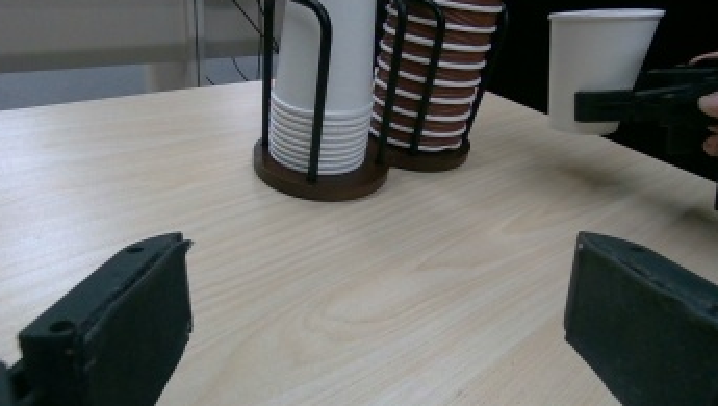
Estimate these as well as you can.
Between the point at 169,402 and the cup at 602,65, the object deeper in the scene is the cup at 602,65.
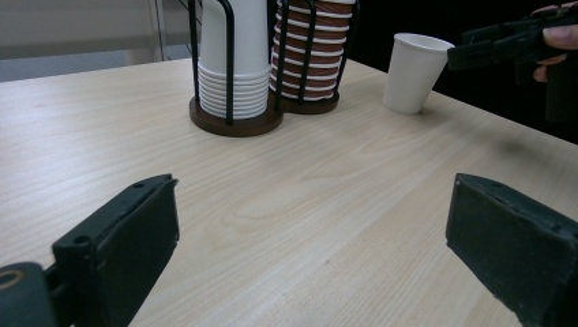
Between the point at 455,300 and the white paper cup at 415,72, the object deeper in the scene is the white paper cup at 415,72.
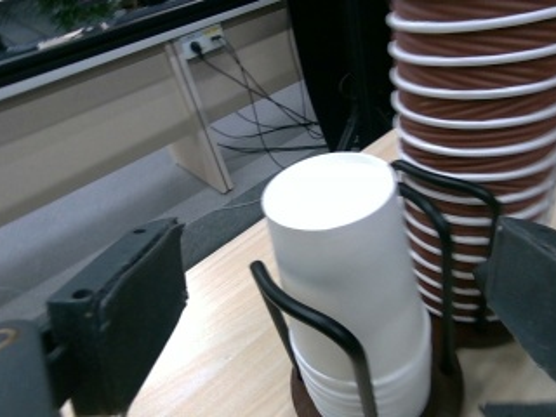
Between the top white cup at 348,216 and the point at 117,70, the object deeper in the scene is the point at 117,70.
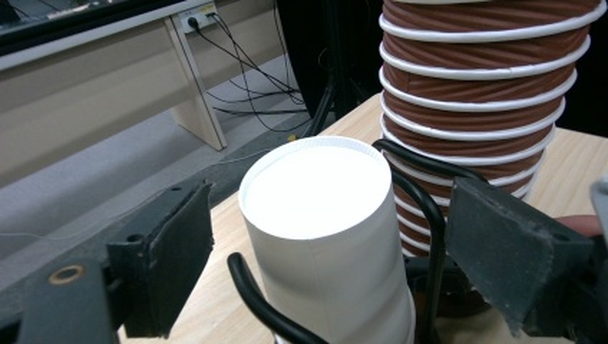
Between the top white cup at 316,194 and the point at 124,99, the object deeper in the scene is the point at 124,99.
